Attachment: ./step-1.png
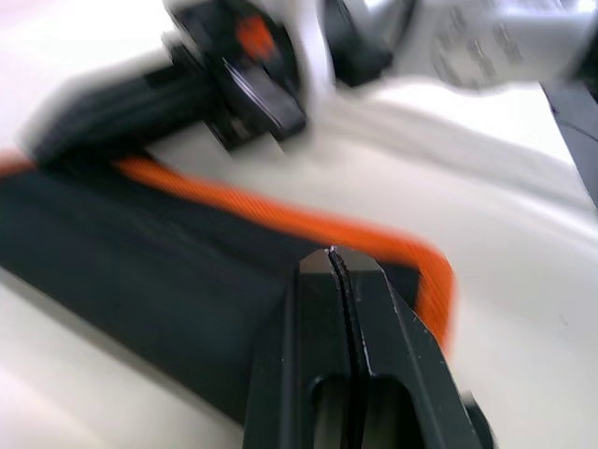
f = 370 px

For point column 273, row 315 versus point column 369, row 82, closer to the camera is point column 273, row 315.
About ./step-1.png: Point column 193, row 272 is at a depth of 11.0 cm.
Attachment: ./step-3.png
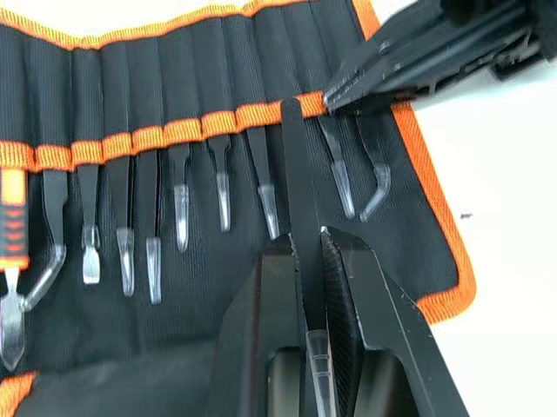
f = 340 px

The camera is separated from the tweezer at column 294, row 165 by 11.8 cm.
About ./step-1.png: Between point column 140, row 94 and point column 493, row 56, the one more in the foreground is point column 140, row 94.
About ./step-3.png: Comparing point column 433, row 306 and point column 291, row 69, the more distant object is point column 291, row 69.
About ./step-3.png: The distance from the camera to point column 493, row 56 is 12.9 cm.
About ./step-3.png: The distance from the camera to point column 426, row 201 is 13.6 cm.
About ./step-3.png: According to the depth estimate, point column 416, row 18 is 12.8 cm from the camera.
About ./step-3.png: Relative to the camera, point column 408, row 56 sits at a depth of 12.7 cm.
